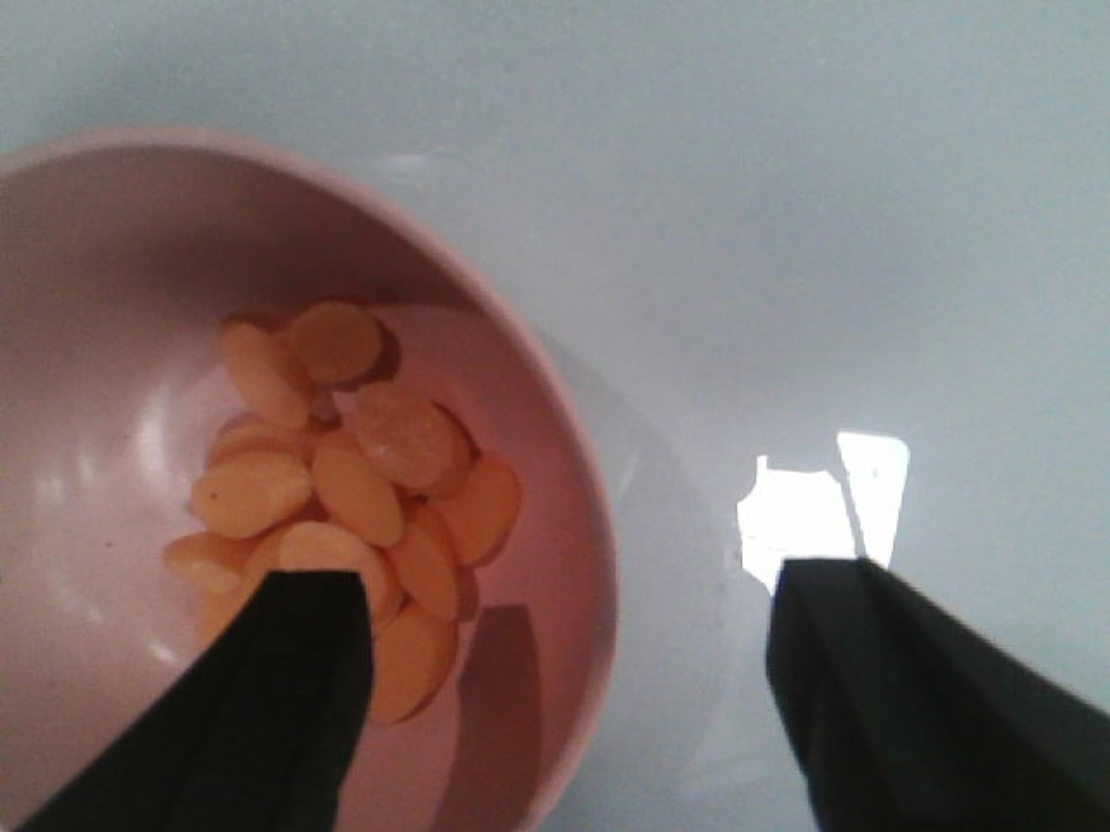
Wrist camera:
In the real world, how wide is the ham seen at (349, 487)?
0.013 metres

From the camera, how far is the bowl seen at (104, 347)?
0.169 metres

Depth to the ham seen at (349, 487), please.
0.180 metres

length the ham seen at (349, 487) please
0.025 metres

